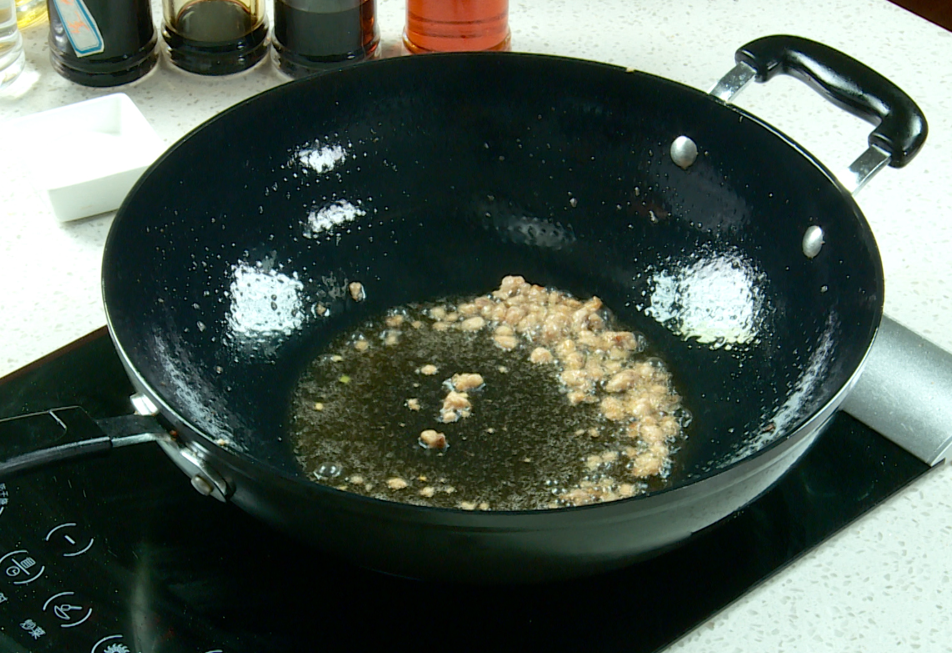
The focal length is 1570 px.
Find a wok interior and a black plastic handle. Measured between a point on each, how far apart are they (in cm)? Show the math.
Wok interior: pixel (487, 219), depth ≈ 78.2 cm
Black plastic handle: pixel (844, 89), depth ≈ 70.4 cm
Difference in the image plane ≈ 16.9 cm
Depth difference = 78.2 − 70.4 = 7.8 cm
Total distance = √(difference in the image plane² + depth difference²) = √(16.9² + 7.8²) = 18.6 cm
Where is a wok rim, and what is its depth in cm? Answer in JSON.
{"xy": [695, 480], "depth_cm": 53.2}
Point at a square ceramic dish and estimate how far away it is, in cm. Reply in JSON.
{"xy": [87, 152], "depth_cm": 76.3}
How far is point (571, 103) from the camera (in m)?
0.758
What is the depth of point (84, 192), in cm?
74.1
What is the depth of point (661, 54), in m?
0.890
